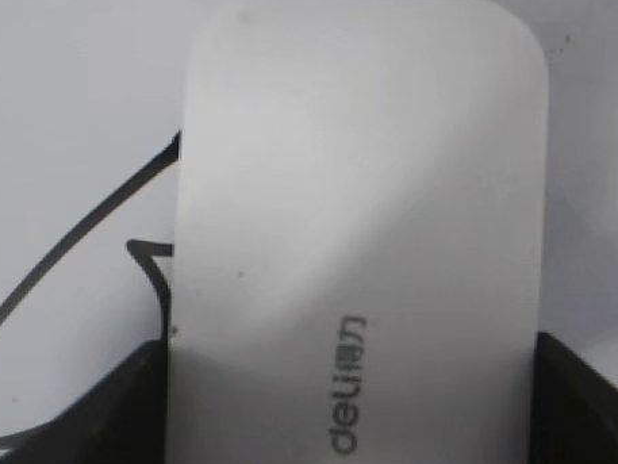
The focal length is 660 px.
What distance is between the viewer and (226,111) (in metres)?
0.107

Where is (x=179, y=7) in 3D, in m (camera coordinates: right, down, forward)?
(-0.027, -0.046, 0.140)

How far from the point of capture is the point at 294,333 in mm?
106

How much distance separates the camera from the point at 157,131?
14.2cm

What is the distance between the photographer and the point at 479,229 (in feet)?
0.342

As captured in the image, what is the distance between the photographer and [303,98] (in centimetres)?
10.6

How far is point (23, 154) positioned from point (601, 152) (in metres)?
0.126

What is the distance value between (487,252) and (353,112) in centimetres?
3.1

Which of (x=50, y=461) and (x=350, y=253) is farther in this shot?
(x=350, y=253)

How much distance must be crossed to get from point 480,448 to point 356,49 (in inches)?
2.63

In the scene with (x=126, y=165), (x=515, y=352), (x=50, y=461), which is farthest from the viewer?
(x=126, y=165)

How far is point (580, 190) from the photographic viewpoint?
0.149 m

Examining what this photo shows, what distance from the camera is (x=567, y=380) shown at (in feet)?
0.312

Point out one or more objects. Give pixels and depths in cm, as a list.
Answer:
- eraser (354, 292): 10.5 cm

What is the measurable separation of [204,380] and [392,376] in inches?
1.18

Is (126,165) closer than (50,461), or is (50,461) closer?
(50,461)

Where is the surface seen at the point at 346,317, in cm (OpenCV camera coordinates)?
(0.6, 1.4, 10.5)

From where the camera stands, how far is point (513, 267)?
4.11 inches
